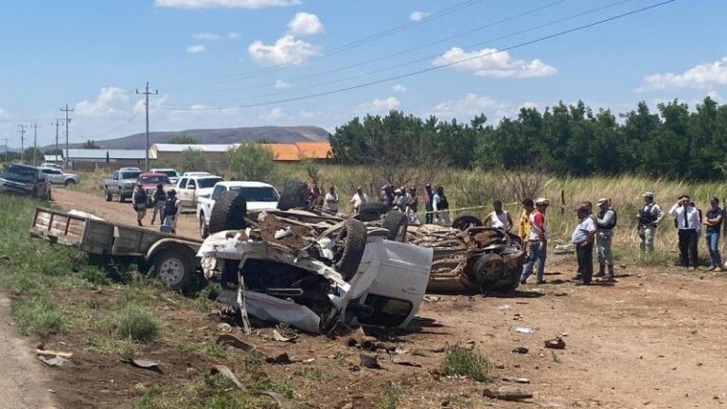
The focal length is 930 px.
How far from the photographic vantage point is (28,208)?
31.8 m

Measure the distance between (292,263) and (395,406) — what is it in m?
4.26

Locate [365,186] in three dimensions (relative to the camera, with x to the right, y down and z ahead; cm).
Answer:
(10, -74, 3925)

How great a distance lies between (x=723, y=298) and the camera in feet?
54.6

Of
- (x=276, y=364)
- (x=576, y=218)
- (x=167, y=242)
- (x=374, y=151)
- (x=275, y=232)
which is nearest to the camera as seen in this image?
(x=276, y=364)

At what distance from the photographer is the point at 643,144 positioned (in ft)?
157

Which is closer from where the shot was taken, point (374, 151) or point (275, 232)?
point (275, 232)

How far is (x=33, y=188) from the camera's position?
41.2 m

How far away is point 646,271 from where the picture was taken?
20.3m

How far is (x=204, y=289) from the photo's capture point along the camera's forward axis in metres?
14.6

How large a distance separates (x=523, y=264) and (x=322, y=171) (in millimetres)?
34159

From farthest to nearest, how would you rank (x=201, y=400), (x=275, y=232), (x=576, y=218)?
(x=576, y=218), (x=275, y=232), (x=201, y=400)

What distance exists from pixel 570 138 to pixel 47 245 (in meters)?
41.4

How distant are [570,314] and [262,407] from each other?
866 cm

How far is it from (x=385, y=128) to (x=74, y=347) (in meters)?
69.4

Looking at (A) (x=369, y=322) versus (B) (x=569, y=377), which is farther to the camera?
(A) (x=369, y=322)

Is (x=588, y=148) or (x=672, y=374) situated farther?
(x=588, y=148)

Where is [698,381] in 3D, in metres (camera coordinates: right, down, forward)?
(3.78, 2.00, 10.46)

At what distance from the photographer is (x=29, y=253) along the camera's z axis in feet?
54.0

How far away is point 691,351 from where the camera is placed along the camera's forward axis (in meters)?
12.2

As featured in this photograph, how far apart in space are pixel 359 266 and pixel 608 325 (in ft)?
14.6

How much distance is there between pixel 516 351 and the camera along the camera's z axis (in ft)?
39.7

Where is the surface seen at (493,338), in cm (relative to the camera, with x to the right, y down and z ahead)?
(184, 189, 1308)
